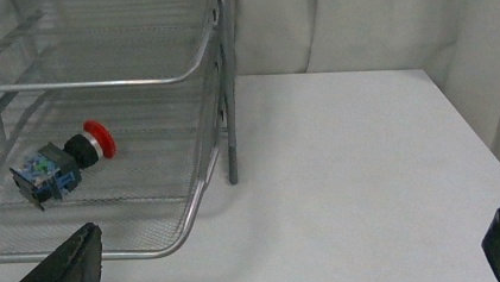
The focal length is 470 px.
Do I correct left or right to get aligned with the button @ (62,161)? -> left
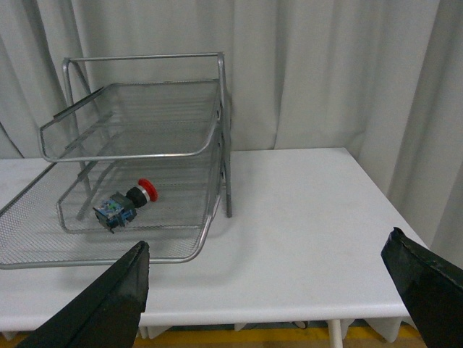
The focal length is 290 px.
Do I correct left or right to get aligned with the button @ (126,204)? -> left
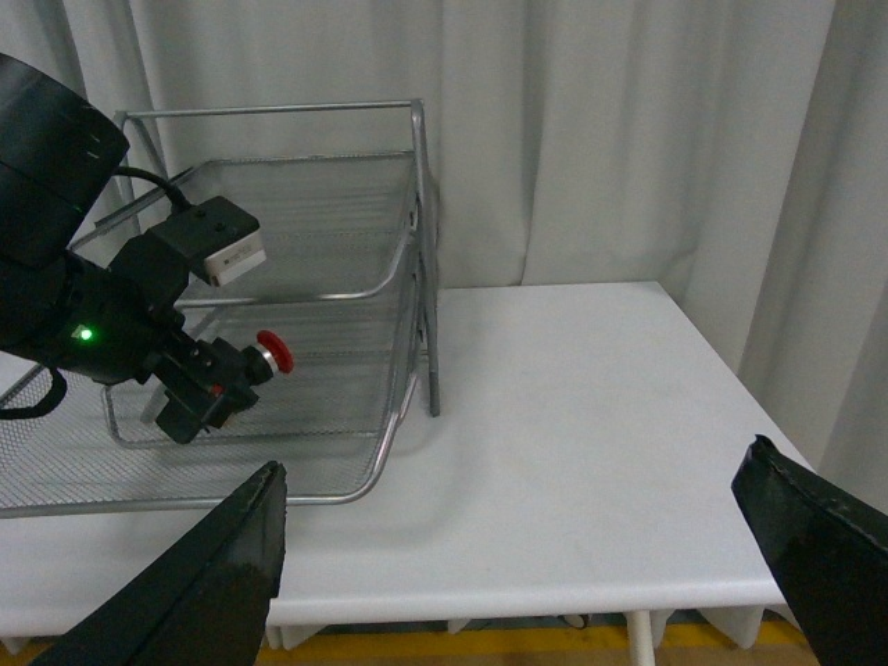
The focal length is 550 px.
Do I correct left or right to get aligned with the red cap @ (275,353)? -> left
